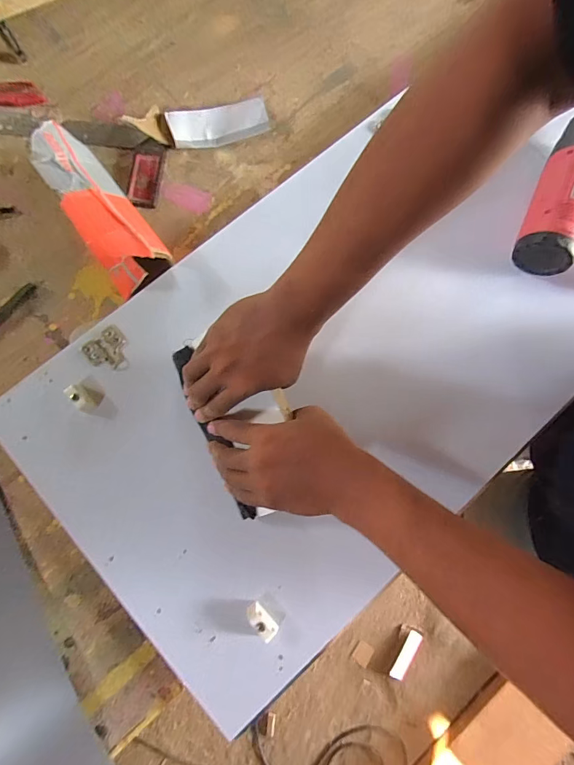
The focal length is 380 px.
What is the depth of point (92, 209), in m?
0.440
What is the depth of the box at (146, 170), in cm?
53.3
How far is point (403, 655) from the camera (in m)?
1.190
